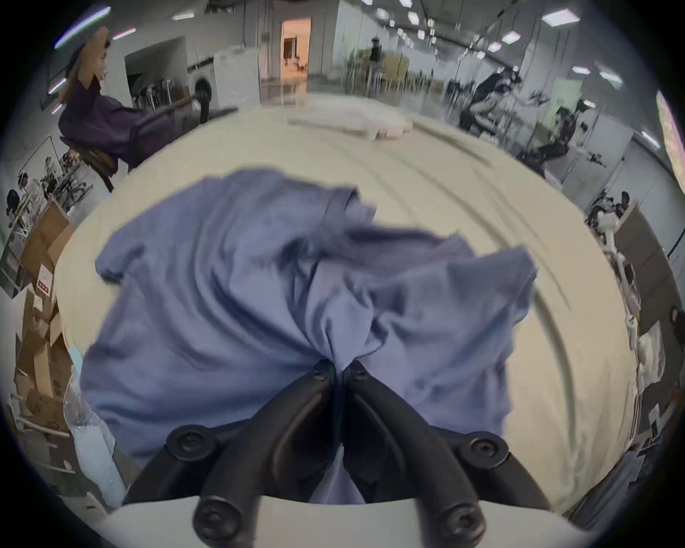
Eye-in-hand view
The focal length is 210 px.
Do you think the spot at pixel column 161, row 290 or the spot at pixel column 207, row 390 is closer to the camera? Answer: spot at pixel column 207, row 390
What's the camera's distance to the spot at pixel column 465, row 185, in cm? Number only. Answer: 31.3
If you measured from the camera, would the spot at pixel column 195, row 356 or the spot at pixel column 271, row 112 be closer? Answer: spot at pixel column 195, row 356
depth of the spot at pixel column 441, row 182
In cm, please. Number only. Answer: 29.9
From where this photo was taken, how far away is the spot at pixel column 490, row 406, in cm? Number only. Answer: 11.6
